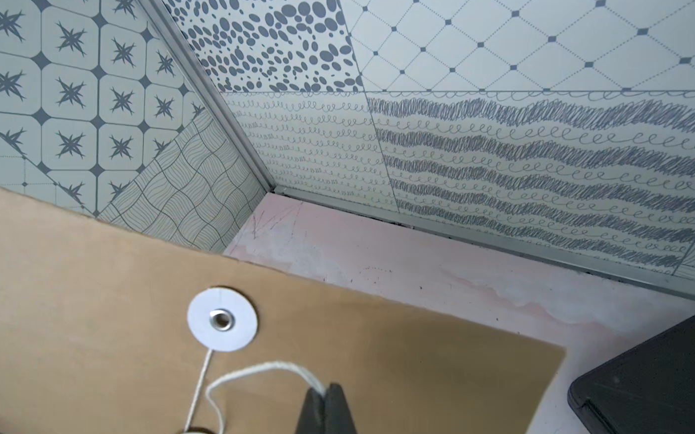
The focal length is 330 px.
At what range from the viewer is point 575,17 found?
338 millimetres

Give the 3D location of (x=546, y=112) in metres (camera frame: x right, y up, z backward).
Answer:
(0.233, 0.116, -0.418)

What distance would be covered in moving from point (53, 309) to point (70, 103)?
589mm

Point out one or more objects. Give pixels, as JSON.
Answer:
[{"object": "thin white string", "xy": [259, 369]}]

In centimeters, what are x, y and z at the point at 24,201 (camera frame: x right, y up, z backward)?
(-10.7, 0.5, -10.2)

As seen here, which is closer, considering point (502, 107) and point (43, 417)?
point (43, 417)

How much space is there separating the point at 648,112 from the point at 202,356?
46.2 centimetres

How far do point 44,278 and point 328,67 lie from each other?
0.484 m

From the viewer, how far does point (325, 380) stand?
118 millimetres

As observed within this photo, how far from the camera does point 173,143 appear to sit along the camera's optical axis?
0.688m

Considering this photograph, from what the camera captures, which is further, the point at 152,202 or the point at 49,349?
the point at 152,202

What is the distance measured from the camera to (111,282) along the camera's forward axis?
109 mm

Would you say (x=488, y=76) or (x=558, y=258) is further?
(x=558, y=258)

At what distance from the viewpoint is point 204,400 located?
0.407 feet

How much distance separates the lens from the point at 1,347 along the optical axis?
0.121m

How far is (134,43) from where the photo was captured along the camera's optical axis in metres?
0.593

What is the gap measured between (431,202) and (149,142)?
570 mm

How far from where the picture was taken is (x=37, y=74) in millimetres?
483
